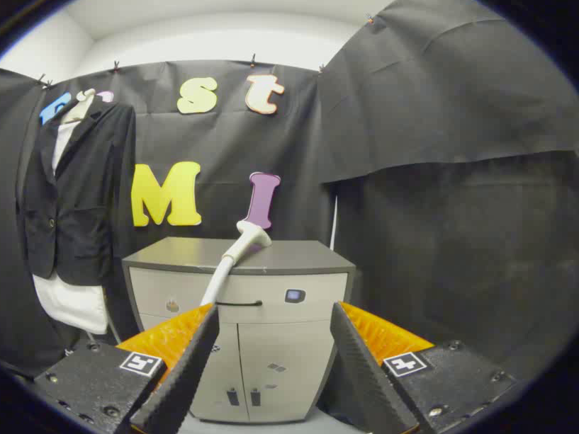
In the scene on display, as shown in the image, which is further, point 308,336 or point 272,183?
point 272,183

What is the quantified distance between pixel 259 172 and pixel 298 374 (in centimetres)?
91.8

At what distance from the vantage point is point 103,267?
46.2 centimetres

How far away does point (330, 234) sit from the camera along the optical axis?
102.7 cm

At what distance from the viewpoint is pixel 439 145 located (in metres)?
0.386

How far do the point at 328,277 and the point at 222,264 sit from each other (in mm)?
226

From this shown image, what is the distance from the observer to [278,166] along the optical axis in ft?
3.334

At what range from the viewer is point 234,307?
45.3 centimetres

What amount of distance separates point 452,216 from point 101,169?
2.991ft

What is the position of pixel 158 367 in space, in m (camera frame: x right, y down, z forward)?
(-0.049, 0.066, 0.056)

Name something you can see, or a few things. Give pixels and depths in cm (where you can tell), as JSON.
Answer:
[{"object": "grey cabinet", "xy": [273, 253], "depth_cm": 57.7}, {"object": "black jacket", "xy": [78, 193]}, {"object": "white-handled garment steamer", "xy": [241, 244], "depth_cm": 52.3}]

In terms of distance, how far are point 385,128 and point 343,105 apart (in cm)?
30.3

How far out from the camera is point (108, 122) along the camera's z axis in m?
0.470

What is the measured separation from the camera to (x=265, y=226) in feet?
3.407

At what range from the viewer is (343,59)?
702 millimetres

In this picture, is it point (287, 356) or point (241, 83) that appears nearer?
point (287, 356)

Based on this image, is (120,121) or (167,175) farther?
(167,175)

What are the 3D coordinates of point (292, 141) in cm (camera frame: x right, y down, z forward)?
(1.6, -40.7, 101.7)
